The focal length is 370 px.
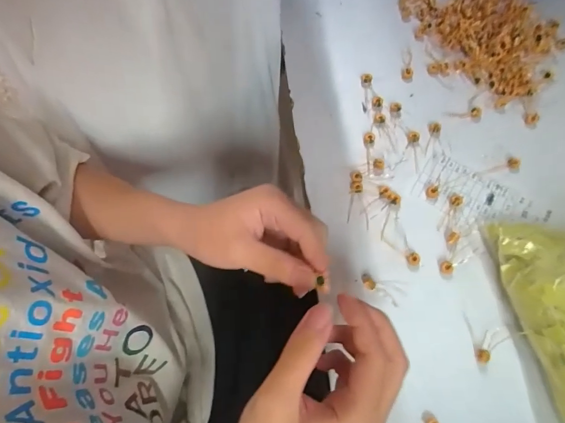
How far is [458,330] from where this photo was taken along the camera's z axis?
12.78 inches

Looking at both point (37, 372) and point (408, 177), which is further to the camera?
point (408, 177)

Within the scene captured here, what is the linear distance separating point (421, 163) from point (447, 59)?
14.0 cm

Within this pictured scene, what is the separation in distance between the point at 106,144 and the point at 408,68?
0.340 metres

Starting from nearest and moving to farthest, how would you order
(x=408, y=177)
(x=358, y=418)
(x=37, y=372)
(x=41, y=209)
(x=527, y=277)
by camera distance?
(x=358, y=418) → (x=37, y=372) → (x=41, y=209) → (x=527, y=277) → (x=408, y=177)

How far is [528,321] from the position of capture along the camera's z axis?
29.7 centimetres

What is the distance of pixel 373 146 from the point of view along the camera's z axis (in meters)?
0.392

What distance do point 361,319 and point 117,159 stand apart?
330 mm

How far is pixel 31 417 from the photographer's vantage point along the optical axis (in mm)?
208

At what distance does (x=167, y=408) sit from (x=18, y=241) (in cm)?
22.6

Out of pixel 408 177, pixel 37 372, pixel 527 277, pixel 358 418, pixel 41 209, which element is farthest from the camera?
pixel 408 177

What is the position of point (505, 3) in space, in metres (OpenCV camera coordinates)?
(0.260, -0.241, 0.442)

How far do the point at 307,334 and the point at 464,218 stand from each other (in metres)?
0.225

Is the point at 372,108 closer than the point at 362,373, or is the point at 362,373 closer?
the point at 362,373

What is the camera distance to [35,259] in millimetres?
247

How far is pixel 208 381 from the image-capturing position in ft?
1.416

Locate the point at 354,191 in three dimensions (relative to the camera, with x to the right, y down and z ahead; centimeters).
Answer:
(7.2, -2.0, 37.1)

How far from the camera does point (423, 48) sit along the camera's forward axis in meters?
0.434

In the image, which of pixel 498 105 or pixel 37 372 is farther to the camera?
pixel 498 105

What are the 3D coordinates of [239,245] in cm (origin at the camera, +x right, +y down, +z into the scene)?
(-3.1, 2.5, 26.9)

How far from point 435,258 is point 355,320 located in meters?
0.152

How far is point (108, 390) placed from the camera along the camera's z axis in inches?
11.33

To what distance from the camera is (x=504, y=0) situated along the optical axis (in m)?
0.443
